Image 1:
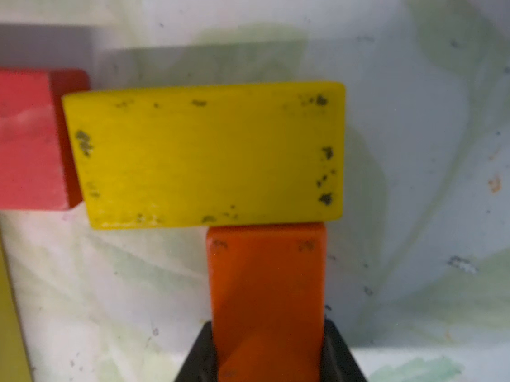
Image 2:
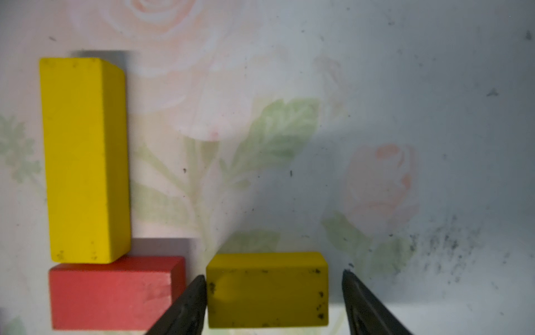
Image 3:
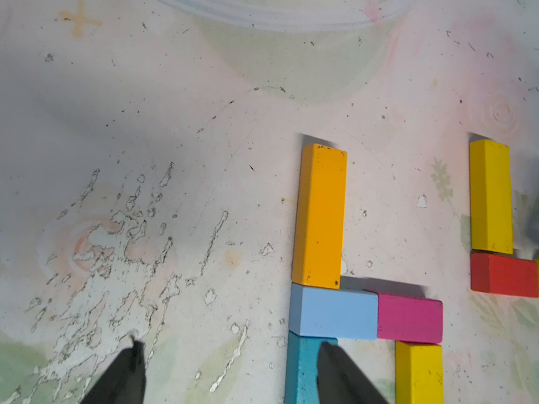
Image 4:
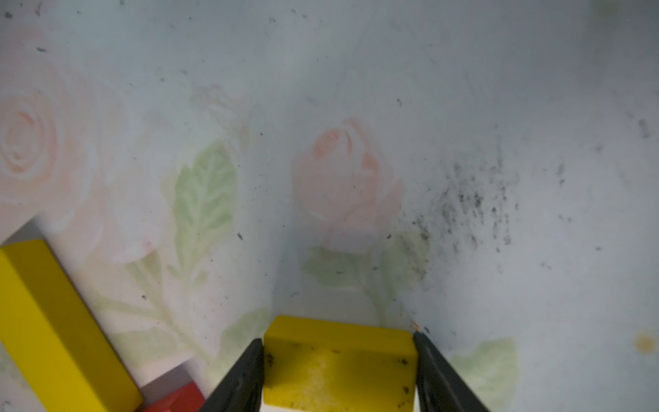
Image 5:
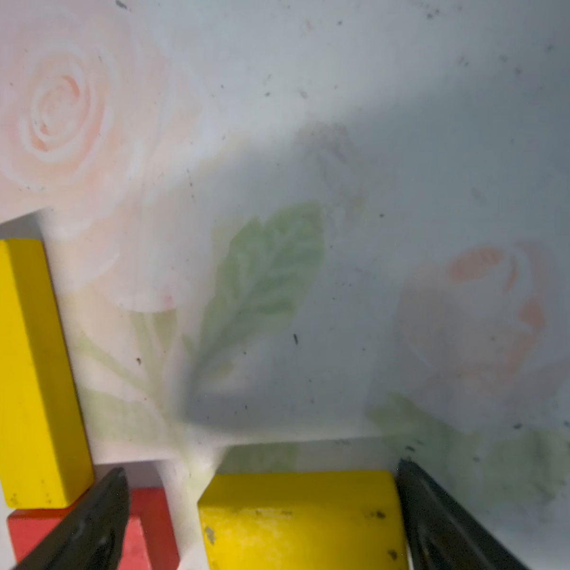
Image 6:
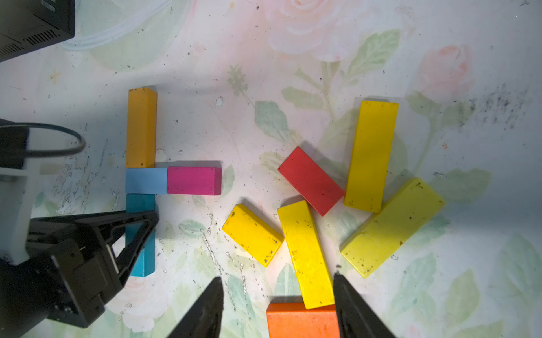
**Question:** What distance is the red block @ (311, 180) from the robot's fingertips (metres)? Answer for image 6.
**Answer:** 0.101 m

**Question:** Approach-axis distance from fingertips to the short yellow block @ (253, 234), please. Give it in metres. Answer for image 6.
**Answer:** 0.082 m

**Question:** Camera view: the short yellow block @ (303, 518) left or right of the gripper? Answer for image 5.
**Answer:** right

